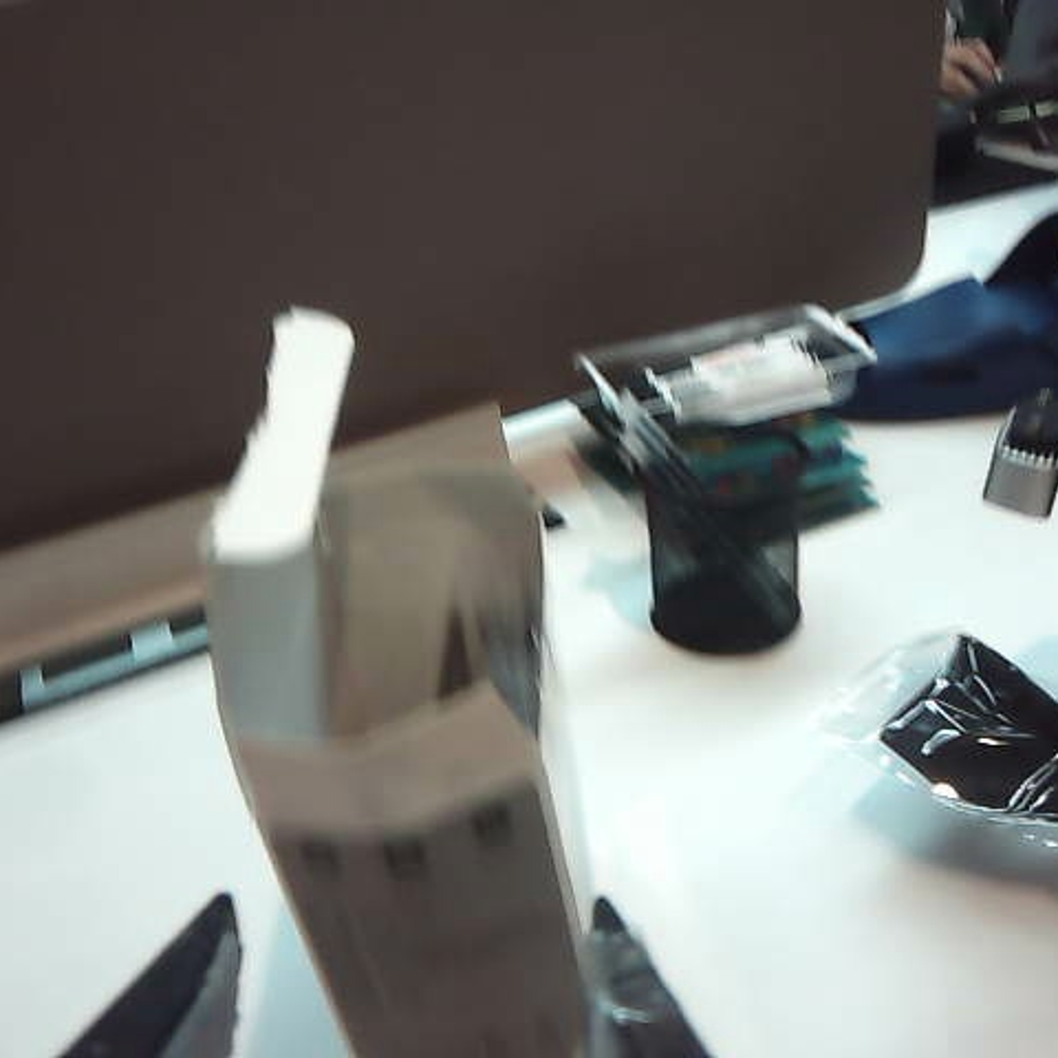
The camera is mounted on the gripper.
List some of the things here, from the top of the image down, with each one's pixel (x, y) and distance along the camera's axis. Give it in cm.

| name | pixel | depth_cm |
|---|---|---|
| clear plastic box | [801, 358] | 67.5 |
| black mesh pen holder | [724, 569] | 52.8 |

